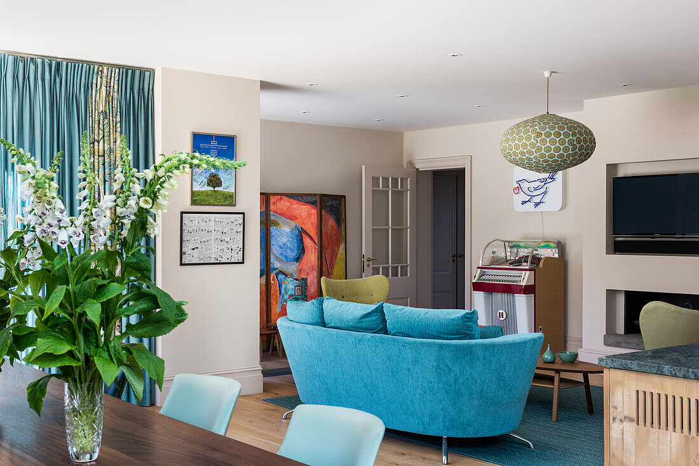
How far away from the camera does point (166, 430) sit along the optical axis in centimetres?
205

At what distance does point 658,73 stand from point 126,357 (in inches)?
201

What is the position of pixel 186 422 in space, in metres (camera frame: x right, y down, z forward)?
(-0.55, 0.64, 2.38)

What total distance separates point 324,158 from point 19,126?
3955mm

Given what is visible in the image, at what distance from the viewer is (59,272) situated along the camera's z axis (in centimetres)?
169

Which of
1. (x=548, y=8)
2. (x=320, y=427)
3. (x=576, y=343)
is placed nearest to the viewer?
(x=320, y=427)

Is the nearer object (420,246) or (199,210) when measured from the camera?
(199,210)

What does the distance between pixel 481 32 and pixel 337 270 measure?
4364 millimetres

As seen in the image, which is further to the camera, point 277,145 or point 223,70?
point 277,145

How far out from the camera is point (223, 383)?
2424 mm

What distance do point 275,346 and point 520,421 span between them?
12.9 feet

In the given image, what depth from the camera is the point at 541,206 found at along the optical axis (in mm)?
7750

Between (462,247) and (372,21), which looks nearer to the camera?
(372,21)

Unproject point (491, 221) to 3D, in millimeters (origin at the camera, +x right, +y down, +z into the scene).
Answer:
(1654, -129, 8266)

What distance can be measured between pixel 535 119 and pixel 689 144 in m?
1.71

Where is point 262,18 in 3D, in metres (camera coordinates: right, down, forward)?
(-0.50, -1.25, 4.12)

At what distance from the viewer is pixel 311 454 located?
79.4 inches

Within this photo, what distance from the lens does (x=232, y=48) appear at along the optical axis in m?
4.84

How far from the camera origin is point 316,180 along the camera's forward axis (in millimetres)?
8328

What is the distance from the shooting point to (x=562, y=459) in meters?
4.10

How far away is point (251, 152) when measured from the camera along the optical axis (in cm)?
582

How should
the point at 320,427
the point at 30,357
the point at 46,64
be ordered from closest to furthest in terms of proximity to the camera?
the point at 30,357 → the point at 320,427 → the point at 46,64

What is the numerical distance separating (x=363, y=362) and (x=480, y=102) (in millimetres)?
3532
